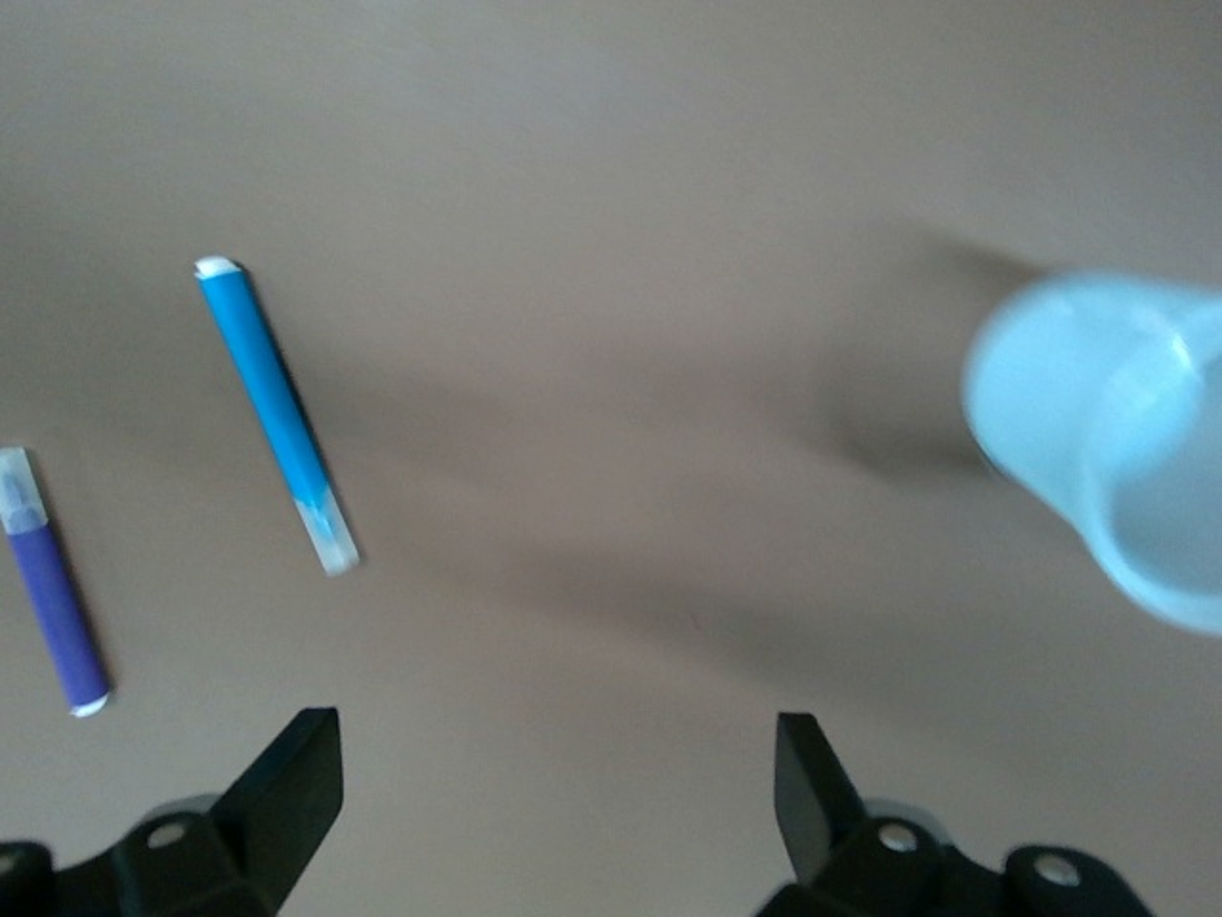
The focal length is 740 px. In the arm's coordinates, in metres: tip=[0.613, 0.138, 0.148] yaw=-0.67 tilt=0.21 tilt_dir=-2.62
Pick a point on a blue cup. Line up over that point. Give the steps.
Blue cup: at (1093, 377)
Where the gripper would land: (613, 497)
Offset right in the image ≈ 0.139 m
Offset up in the image ≈ 0.065 m
Image right, in the arm's axes = (cos(yaw), sin(yaw)) = (cos(-0.67), sin(-0.67)) = (0.784, -0.621)
Image up, in the arm's axes = (-sin(yaw), cos(yaw)) = (0.621, 0.784)
Move = offset right · image right + offset up · image up = 0.139 · (0.784, -0.621) + 0.065 · (0.621, 0.784) = (0.149, -0.035) m
New position = tip + move = (0.613, 0.138) + (0.149, -0.035) = (0.762, 0.103) m
Distance to move = √(0.149² + (-0.035)²) = 0.153 m
Lined up before the move (within 0.02 m)? 0.153 ≥ 0.02, so no
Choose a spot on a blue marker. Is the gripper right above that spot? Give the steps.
Blue marker: at (222, 281)
Where the gripper would land: (613, 497)
Offset right in the image ≈ -0.145 m
Offset up in the image ≈ 0.089 m
Image right, in the arm's axes = (cos(yaw), sin(yaw)) = (cos(-0.67), sin(-0.67)) = (0.784, -0.621)
Image up, in the arm's axes = (-sin(yaw), cos(yaw)) = (0.621, 0.784)
Move = offset right · image right + offset up · image up = -0.145 · (0.784, -0.621) + 0.089 · (0.621, 0.784) = (-0.058, 0.160) m
New position = tip + move = (0.613, 0.138) + (-0.058, 0.160) = (0.555, 0.298) m
Distance to move = √((-0.058)² + 0.160²) = 0.170 m
Lined up (within 0.02 m)? 0.170 ≥ 0.02, so no
